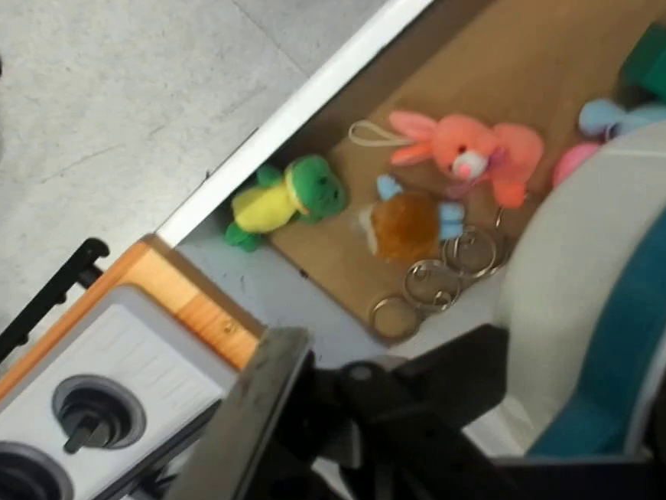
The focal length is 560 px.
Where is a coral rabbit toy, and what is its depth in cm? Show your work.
Position in the image: (479, 154)
Opposite edges: (405, 146), (534, 170)
Apparent size = √((534 - 405)² + (170 - 146)²) = 131 px
True size ≈ 7.3 cm
Distance from the camera = focal length × true size / apparent size = 560 × 7.3 / 131 = 31.2 cm
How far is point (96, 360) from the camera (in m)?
0.280
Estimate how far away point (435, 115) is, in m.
0.315
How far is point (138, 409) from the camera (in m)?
0.288
